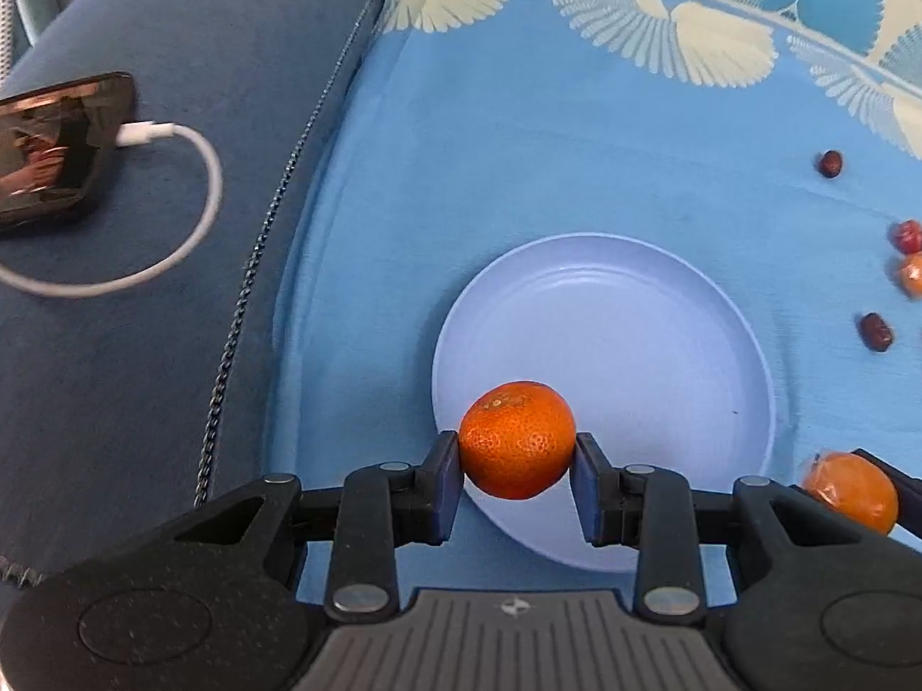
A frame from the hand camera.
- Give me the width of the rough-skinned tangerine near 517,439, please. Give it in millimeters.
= 31
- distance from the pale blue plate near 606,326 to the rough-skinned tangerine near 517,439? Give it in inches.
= 7.6
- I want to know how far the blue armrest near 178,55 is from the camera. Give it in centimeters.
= 19.7
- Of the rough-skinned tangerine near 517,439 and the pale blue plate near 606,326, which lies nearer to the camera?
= rough-skinned tangerine
